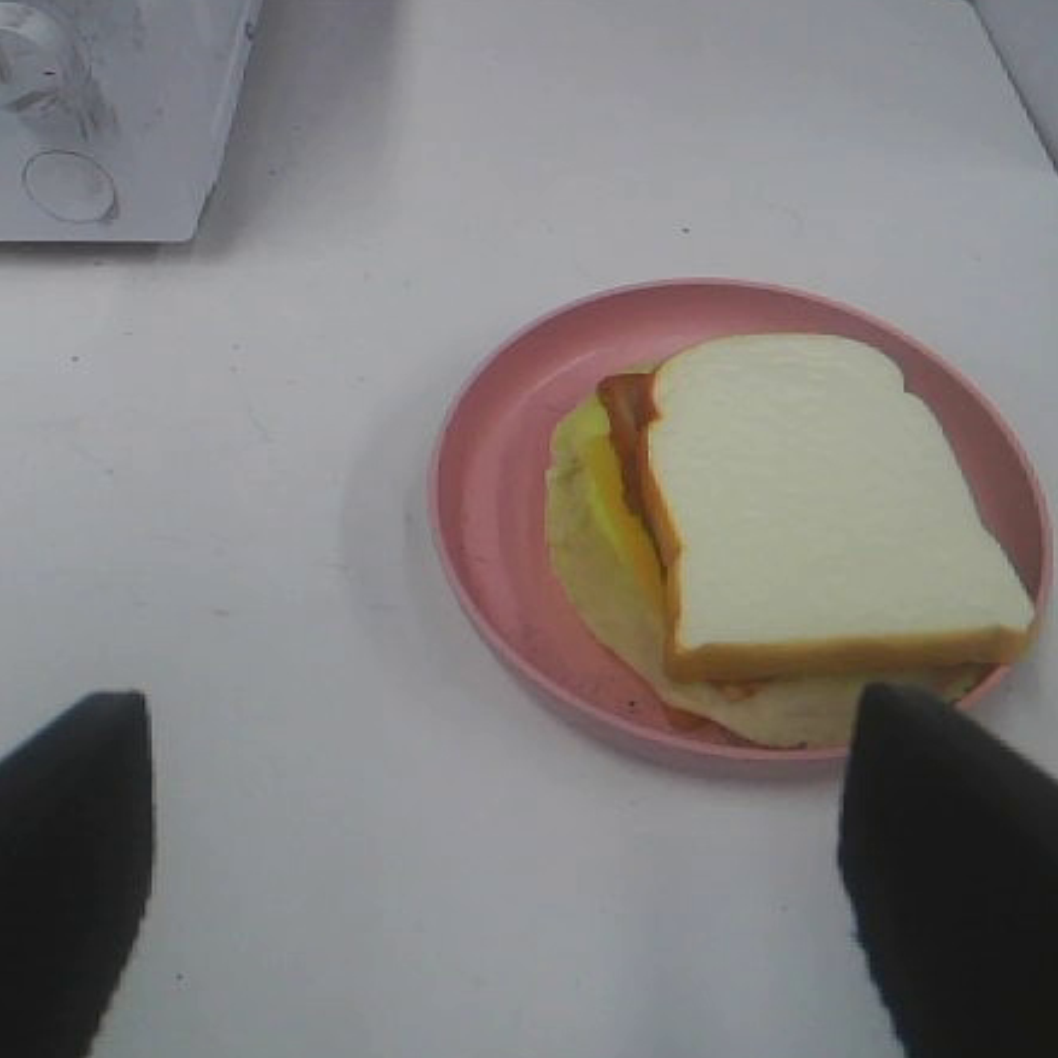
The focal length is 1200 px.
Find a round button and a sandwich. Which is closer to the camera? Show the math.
Round button: at (68, 184), depth ≈ 49.8 cm
Sandwich: at (770, 538), depth ≈ 37.8 cm
Compare the depths: 37.8 < 49.8
Closer: sandwich
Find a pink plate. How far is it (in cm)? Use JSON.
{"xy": [490, 459], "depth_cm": 44.7}
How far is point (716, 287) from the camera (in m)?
0.479
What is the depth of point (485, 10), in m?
0.679
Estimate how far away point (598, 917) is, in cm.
34.8
